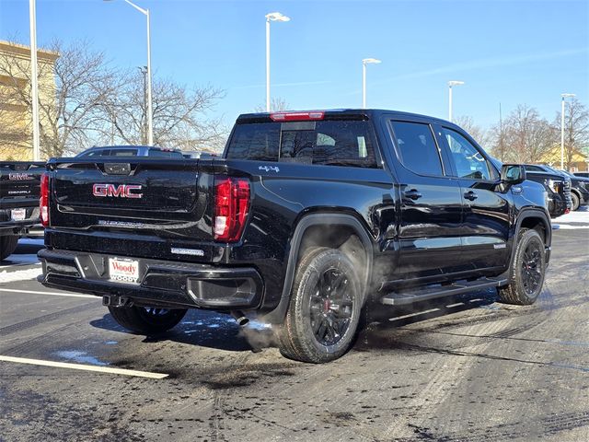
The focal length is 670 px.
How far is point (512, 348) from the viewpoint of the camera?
5492mm

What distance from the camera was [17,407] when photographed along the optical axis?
161 inches

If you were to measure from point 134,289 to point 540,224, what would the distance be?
517 centimetres

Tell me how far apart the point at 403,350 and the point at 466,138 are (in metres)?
2.39

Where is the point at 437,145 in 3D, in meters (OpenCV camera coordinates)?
(1.33, -0.70, 6.26)

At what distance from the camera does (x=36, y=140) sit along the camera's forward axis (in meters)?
19.6

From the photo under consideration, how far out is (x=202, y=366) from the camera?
496cm

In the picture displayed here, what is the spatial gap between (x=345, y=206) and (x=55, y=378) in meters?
2.39

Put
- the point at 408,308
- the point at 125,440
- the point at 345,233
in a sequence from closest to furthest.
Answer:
the point at 125,440
the point at 345,233
the point at 408,308

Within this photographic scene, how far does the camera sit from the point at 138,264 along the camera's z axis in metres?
4.53

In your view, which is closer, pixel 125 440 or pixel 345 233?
pixel 125 440

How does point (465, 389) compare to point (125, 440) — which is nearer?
point (125, 440)

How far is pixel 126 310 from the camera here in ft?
18.8

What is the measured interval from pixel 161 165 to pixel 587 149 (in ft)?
194

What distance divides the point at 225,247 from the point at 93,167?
1309 mm

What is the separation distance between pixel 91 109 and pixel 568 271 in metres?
24.0

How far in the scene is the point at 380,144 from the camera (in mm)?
5613

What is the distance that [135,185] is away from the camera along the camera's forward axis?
181 inches

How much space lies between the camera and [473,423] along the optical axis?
381 cm

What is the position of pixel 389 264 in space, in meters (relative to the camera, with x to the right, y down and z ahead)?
(0.78, 0.36, 5.49)

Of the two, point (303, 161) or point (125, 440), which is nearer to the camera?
point (125, 440)

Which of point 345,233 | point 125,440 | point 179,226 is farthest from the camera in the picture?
point 345,233

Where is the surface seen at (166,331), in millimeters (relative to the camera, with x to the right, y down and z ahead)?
(-1162, 1004, 6094)
